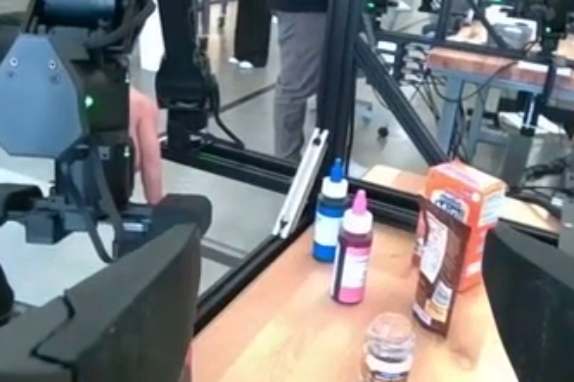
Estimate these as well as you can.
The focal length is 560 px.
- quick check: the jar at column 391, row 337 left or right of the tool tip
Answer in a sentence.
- The jar at column 391, row 337 lies to the gripper's right.
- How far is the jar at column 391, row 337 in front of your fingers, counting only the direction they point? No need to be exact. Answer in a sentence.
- In the pointing direction, the distance still to close between the jaws and the jar at column 391, row 337 is 270 mm.
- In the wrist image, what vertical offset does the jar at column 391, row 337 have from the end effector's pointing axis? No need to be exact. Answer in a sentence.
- From the hand camera's perspective, the jar at column 391, row 337 is offset from the gripper centerline by 236 mm down.
